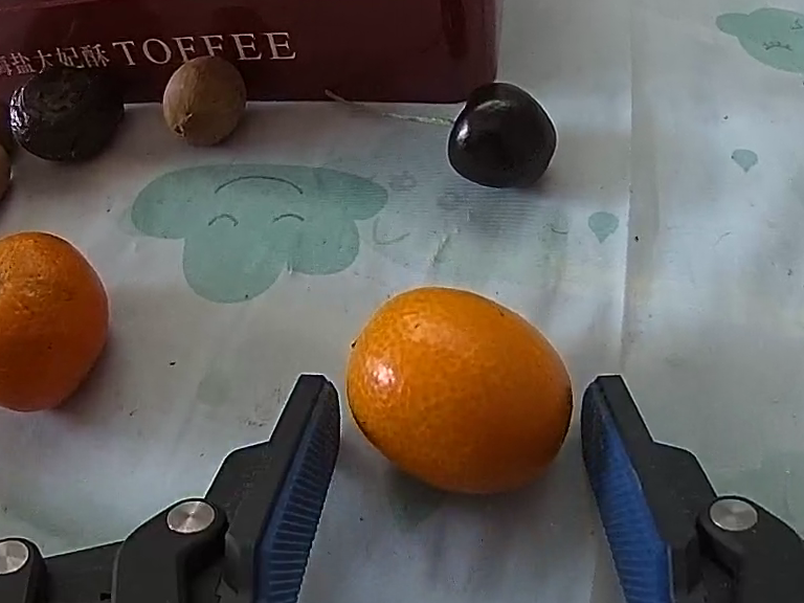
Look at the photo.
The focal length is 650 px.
### Using a camera frame where z increases straight out from the lens, is the z value of the dark cherry at pixel [505, 134] larger than that of the small orange at pixel [459, 388]?
yes

### Suppose a sound pulse were emitted from the camera. Which would it hit later, the dark cherry at pixel [505, 134] or the small orange at pixel [459, 388]?
the dark cherry

